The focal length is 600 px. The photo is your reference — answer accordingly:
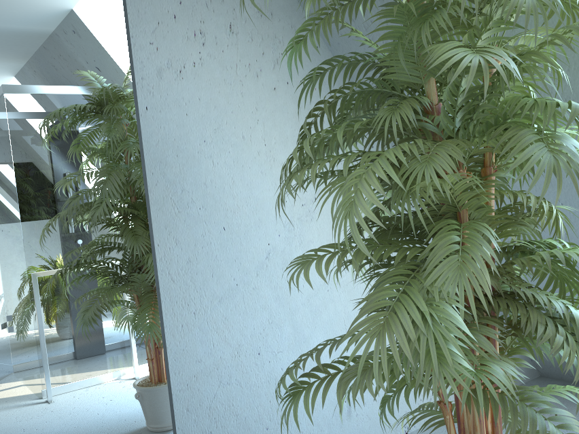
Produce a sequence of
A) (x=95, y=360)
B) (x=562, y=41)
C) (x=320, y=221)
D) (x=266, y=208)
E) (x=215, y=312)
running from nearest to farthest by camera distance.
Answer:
(x=562, y=41)
(x=95, y=360)
(x=215, y=312)
(x=266, y=208)
(x=320, y=221)

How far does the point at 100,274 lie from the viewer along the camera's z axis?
2.05 m

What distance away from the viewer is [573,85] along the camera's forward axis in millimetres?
2044

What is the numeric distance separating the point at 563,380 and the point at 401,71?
8.49 feet

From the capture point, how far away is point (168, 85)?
2.21 metres

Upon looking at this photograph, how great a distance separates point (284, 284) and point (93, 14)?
4.05 ft

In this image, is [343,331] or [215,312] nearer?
[215,312]

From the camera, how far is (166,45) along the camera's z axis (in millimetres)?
2209

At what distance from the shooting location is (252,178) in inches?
94.4

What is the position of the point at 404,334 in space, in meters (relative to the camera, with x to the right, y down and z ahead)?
(0.22, 0.22, 1.15)

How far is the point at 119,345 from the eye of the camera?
6.84 feet

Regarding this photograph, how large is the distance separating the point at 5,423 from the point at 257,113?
1.42 meters

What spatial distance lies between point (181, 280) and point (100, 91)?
0.72m

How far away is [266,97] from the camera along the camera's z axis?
2451 millimetres

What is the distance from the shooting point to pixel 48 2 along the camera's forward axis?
199cm

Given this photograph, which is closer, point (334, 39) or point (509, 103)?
point (509, 103)

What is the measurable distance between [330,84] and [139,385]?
1231 mm

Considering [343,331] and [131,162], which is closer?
[131,162]

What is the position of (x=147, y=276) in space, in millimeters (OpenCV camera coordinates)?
(-510, 212, 2149)

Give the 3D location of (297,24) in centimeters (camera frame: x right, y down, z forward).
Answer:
(3, -81, 255)

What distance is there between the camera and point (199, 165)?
7.44 ft

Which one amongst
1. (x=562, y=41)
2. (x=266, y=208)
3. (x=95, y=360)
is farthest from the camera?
(x=266, y=208)

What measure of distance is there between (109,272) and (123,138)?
47 centimetres
